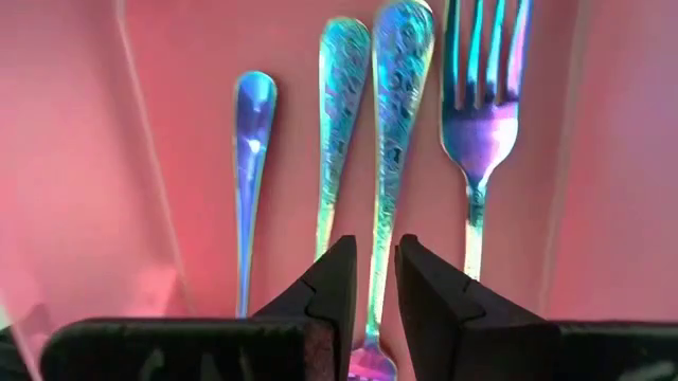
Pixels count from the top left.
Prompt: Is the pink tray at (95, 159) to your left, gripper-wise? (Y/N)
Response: Y.

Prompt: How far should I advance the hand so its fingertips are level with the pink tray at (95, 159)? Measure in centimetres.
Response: 4.3 centimetres.

